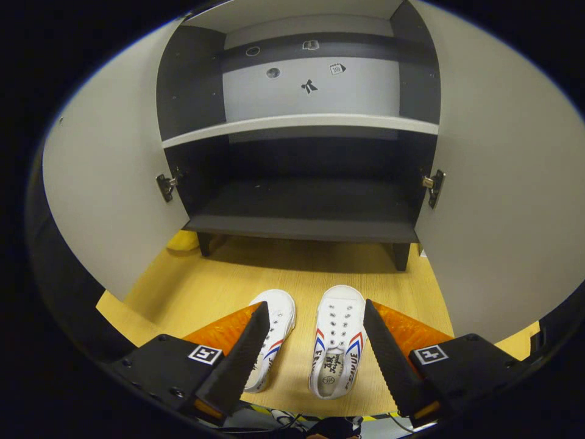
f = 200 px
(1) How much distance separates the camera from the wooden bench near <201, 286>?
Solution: 0.36 m
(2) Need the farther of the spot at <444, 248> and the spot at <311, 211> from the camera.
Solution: the spot at <311, 211>
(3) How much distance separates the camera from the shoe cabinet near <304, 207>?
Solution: 0.37 m
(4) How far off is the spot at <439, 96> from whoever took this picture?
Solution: 0.17 m
